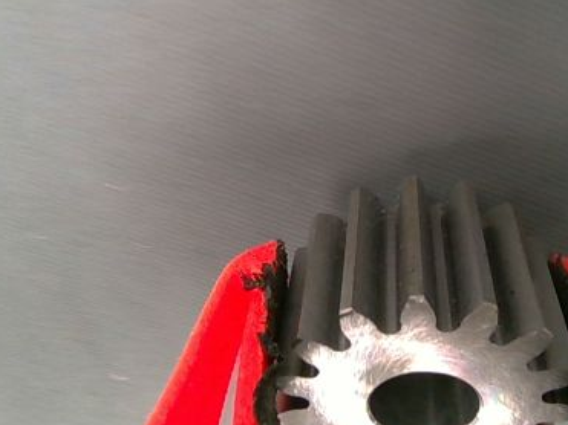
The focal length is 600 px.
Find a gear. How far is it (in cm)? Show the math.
Pixel: (427, 341)
Edge pixels: (282, 331), (565, 331)
Size in pixels = 565 − 282 = 283 px
Actual size ≈ 3.7 cm
Distance from the camera = focal length × actual size / size in pixels = 600 × 3.7 / 283 = 7.8 cm
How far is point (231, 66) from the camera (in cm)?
9.1
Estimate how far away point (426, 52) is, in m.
0.089
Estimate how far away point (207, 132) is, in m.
0.097
